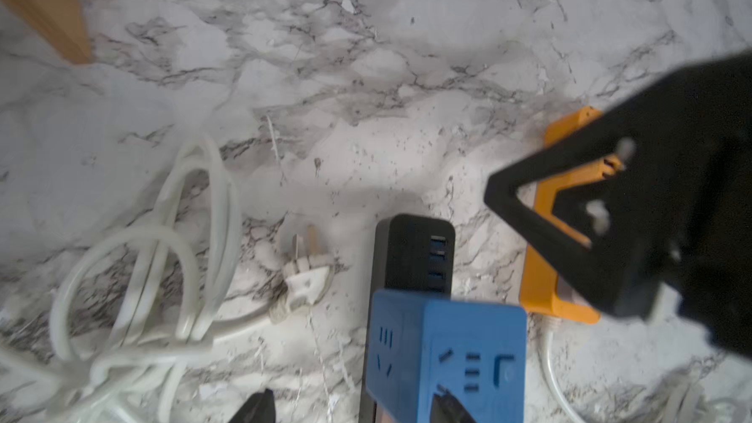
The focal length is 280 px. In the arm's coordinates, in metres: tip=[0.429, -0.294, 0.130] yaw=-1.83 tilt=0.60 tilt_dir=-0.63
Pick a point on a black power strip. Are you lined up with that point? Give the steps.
Black power strip: at (413, 257)
Going straight down, the gripper lands at: (312, 335)
Gap right in the picture ~ 0.059 m
Gap up in the picture ~ 0.052 m
Picture right, in the arm's axes = (cos(yaw), sin(yaw)) = (cos(-1.83), sin(-1.83)) = (-0.256, -0.967)
Picture up, in the arm's axes = (-sin(yaw), cos(yaw)) = (0.967, -0.256)
Move = gap right * picture right + gap up * picture up = 0.059 * (-0.256, -0.967) + 0.052 * (0.967, -0.256) = (0.035, -0.070) m
Goal = tip + move = (0.429, -0.294) + (0.035, -0.070) = (0.464, -0.364) m
Distance to move = sqrt(0.035**2 + (-0.070)**2) = 0.078 m
Lined up (within 0.02 m)? 0.078 >= 0.02, so no
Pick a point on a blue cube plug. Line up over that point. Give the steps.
Blue cube plug: at (441, 346)
Going straight down, the gripper lands at: (312, 335)
Gap right in the picture ~ 0.047 m
Gap up in the picture ~ 0.011 m (measured in the arm's xy plane; from this camera angle, the point appears below the landing spot)
Picture right, in the arm's axes = (cos(yaw), sin(yaw)) = (cos(-1.83), sin(-1.83)) = (-0.256, -0.967)
Picture up, in the arm's axes = (-sin(yaw), cos(yaw)) = (0.967, -0.256)
Move = gap right * picture right + gap up * picture up = 0.047 * (-0.256, -0.967) + 0.011 * (0.967, -0.256) = (-0.001, -0.048) m
Goal = tip + move = (0.429, -0.294) + (-0.001, -0.048) = (0.428, -0.342) m
Distance to move = sqrt((-0.001)**2 + (-0.048)**2) = 0.048 m
Lined up before the move (within 0.02 m)? 0.048 >= 0.02, so no
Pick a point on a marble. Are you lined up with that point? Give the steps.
Marble: at (410, 88)
Going straight down, the gripper lands at: (312, 335)
Gap right in the picture ~ 0.075 m
Gap up in the picture ~ 0.180 m
Picture right, in the arm's axes = (cos(yaw), sin(yaw)) = (cos(-1.83), sin(-1.83)) = (-0.256, -0.967)
Picture up, in the arm's axes = (-sin(yaw), cos(yaw)) = (0.967, -0.256)
Move = gap right * picture right + gap up * picture up = 0.075 * (-0.256, -0.967) + 0.180 * (0.967, -0.256) = (0.155, -0.119) m
Goal = tip + move = (0.429, -0.294) + (0.155, -0.119) = (0.584, -0.413) m
Distance to move = sqrt(0.155**2 + (-0.119)**2) = 0.195 m
Lined up (within 0.02 m)? 0.195 >= 0.02, so no
